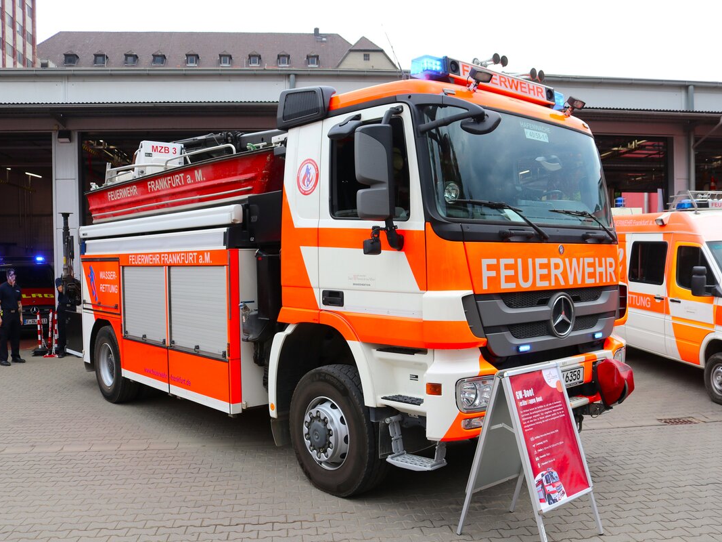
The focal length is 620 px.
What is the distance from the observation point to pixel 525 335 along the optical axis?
4.20 meters

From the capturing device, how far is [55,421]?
7.26 meters

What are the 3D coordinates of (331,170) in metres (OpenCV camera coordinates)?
(-0.21, -0.74, 4.55)

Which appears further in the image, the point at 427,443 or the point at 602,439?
the point at 602,439

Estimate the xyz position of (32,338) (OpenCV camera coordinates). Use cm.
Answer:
(-826, 169, 1562)

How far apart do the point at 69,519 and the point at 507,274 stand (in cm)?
353

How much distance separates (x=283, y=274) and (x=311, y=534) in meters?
1.98

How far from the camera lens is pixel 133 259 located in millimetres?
7107

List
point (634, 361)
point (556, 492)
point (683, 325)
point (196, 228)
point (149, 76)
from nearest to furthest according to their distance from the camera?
point (556, 492) → point (196, 228) → point (683, 325) → point (634, 361) → point (149, 76)

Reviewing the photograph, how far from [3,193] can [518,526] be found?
27.9 meters

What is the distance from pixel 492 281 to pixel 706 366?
17.5 feet

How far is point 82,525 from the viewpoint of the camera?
4.30 m

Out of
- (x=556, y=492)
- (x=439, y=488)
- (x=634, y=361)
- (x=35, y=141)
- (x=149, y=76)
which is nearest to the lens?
(x=556, y=492)

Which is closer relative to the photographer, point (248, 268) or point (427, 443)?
point (427, 443)

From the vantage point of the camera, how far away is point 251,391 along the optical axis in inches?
215

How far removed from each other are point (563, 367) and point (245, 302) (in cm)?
270

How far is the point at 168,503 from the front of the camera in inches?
184

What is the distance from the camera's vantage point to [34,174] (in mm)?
24555

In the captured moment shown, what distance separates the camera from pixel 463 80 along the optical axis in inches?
176

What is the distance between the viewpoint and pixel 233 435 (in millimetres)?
6507

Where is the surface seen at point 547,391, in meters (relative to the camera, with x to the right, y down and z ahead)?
(1.22, 0.79, 4.02)

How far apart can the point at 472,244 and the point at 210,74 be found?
1074 centimetres

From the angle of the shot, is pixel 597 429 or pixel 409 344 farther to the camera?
pixel 597 429
